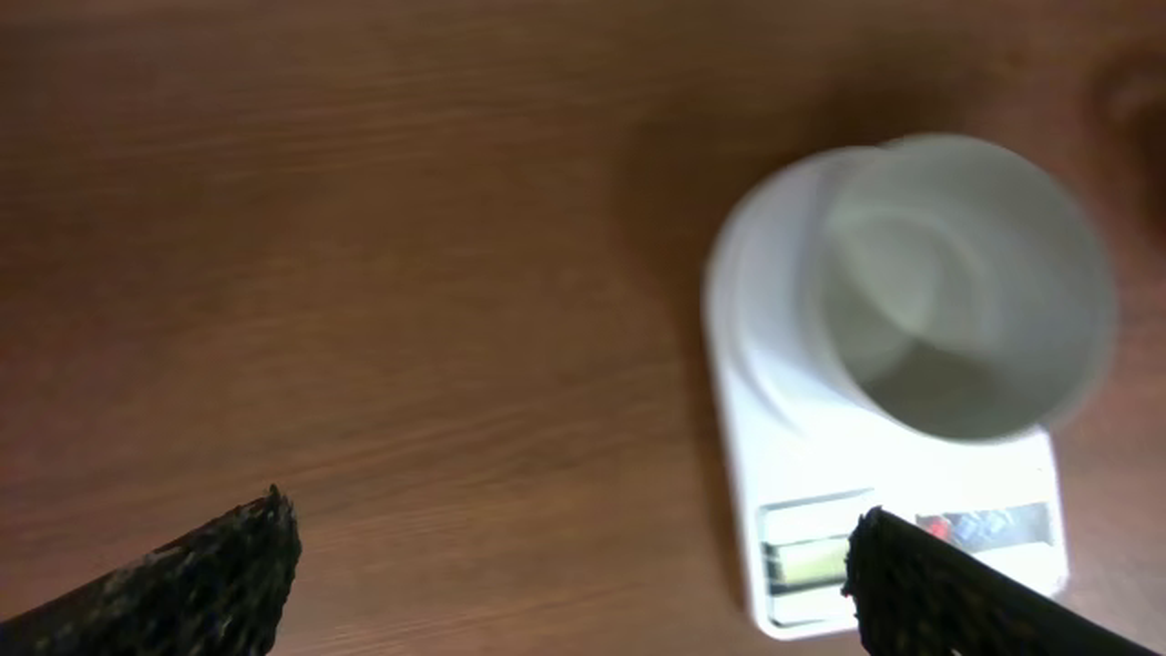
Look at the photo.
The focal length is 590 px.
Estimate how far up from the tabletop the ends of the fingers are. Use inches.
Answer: around 7.7 inches
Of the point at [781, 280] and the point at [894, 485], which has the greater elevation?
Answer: the point at [781, 280]
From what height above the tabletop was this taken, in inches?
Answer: around 11.6 inches
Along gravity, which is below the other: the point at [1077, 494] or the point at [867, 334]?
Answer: the point at [1077, 494]
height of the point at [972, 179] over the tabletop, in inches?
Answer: around 2.8 inches
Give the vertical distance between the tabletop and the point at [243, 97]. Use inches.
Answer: around 0.0 inches
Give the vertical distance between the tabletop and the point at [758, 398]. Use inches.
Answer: around 1.0 inches
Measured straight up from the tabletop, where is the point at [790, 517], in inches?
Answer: around 0.8 inches
